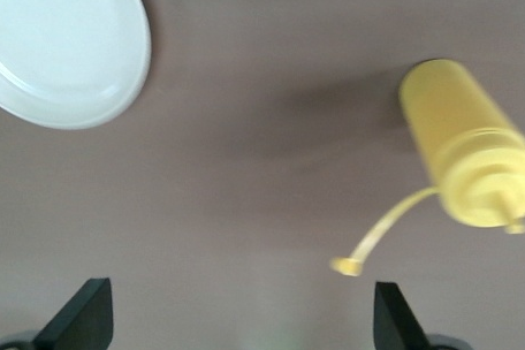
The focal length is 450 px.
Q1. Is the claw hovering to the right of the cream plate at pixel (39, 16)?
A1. yes

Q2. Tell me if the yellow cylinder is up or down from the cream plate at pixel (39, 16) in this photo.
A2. down

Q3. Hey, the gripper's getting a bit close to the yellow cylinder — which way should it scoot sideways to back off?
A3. left

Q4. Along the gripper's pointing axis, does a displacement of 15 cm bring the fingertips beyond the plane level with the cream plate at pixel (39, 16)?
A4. no

